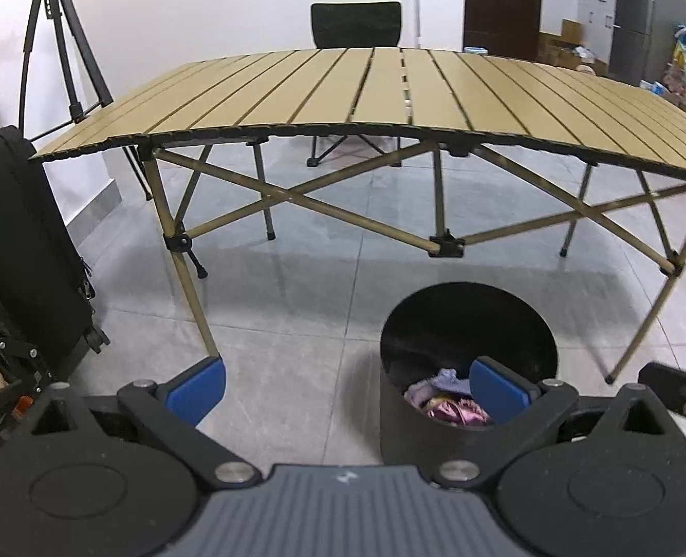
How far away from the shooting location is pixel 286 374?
29.02 inches

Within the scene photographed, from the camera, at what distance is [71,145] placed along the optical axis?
0.411 meters

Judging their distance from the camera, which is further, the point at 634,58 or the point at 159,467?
the point at 634,58

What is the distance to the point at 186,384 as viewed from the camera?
11.0 cm

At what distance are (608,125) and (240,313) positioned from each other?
802 mm

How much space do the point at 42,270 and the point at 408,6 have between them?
192.0 centimetres

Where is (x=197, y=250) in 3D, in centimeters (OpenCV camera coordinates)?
(-41.8, -7.8, 104.8)

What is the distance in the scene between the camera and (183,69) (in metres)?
0.740

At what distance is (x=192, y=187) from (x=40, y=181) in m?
0.334

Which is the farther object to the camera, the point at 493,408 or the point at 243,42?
the point at 243,42

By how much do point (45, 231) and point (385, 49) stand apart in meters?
0.815

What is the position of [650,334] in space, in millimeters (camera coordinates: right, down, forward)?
(766, 148, 724)

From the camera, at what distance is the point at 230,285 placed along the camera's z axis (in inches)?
36.81

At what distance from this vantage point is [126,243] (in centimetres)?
110.4

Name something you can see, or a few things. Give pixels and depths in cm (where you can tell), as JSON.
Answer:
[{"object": "black case", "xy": [12, 252]}, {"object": "tripod", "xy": [60, 37], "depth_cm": 60.9}]

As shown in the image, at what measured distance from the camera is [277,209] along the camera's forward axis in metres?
1.190

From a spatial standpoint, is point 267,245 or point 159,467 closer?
point 159,467

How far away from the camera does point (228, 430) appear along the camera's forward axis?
0.644 m
